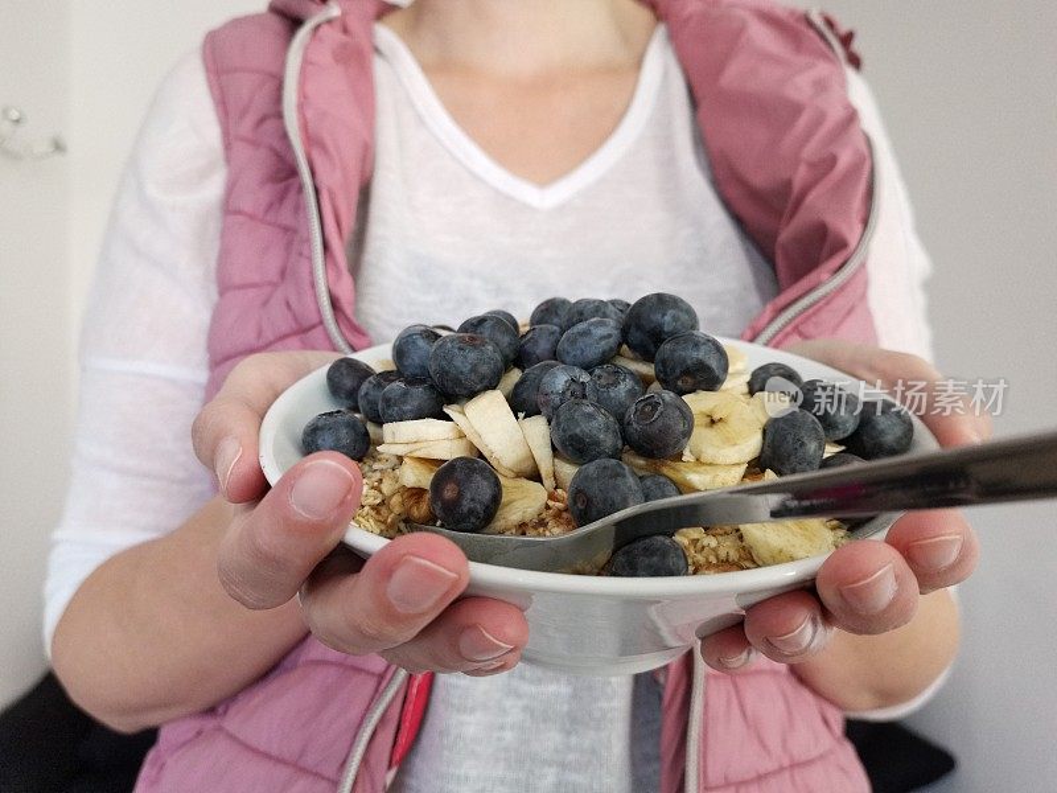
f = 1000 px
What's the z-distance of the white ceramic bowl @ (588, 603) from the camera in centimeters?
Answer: 19.4 centimetres
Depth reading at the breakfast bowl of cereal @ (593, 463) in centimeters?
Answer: 22.2 centimetres
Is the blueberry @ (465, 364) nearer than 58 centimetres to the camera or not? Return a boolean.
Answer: True
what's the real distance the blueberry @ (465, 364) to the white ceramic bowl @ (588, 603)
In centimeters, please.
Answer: 7.8 centimetres
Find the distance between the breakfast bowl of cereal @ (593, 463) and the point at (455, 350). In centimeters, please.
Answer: 5.0 centimetres
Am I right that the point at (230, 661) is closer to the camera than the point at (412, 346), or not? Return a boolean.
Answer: False
